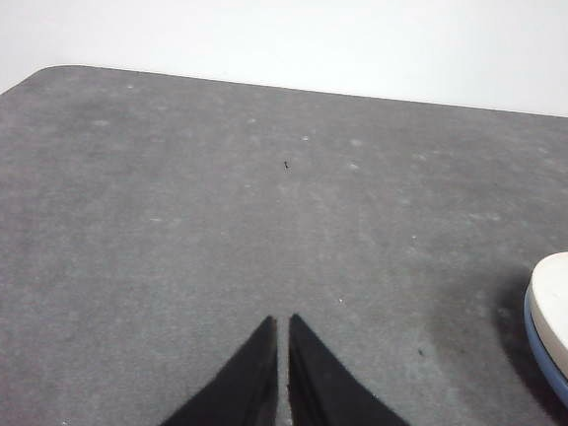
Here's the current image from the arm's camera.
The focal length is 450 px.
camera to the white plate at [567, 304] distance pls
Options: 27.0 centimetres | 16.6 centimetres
27.0 centimetres
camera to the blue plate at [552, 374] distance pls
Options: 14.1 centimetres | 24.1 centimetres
24.1 centimetres
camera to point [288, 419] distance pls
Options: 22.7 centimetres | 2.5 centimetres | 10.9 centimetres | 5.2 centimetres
22.7 centimetres
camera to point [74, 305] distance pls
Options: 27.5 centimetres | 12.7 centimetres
27.5 centimetres
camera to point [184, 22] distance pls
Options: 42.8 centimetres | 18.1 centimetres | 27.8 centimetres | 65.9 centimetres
65.9 centimetres
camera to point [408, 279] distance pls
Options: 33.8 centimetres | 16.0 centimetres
33.8 centimetres
